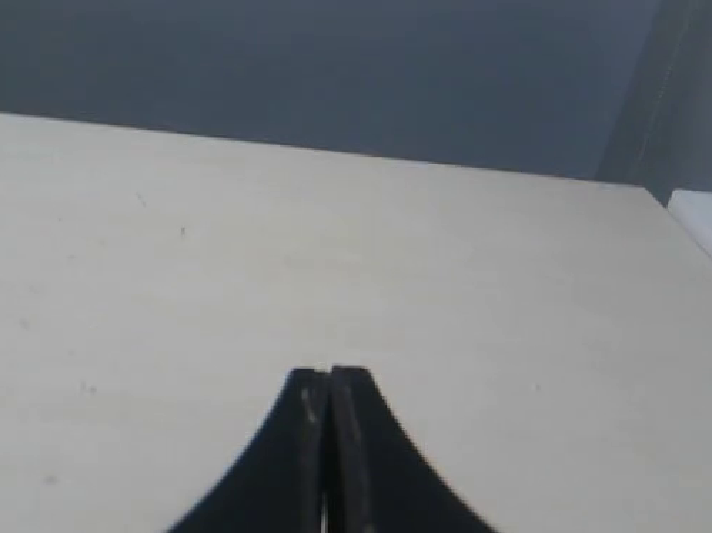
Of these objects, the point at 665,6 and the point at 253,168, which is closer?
the point at 253,168

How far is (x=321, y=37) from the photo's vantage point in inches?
32.53

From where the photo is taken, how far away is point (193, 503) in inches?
13.07

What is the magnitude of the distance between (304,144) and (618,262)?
0.44 meters

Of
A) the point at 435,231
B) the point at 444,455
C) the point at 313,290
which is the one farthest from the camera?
the point at 435,231

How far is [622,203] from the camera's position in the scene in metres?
0.69

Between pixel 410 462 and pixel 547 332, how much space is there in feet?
1.38

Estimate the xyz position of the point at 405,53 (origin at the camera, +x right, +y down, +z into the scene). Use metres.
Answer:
(0.061, -0.260, 0.846)

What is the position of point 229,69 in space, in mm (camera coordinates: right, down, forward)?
(-153, -239, 835)

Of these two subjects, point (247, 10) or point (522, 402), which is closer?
point (522, 402)

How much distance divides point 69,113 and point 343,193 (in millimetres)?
424

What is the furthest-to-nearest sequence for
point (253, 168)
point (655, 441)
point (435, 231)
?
point (253, 168) > point (435, 231) > point (655, 441)

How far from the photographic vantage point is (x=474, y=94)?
883mm

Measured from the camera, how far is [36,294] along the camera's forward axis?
17.29 inches

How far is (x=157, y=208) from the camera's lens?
548mm

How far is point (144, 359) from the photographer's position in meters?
0.41

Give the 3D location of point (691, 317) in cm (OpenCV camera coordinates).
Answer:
(24.7, 3.7, 53.3)

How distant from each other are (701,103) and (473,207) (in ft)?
1.46

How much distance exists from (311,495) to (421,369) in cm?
36.1

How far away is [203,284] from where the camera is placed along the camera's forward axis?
47.4cm

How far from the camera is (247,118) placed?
86.8cm

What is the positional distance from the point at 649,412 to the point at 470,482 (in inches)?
5.45
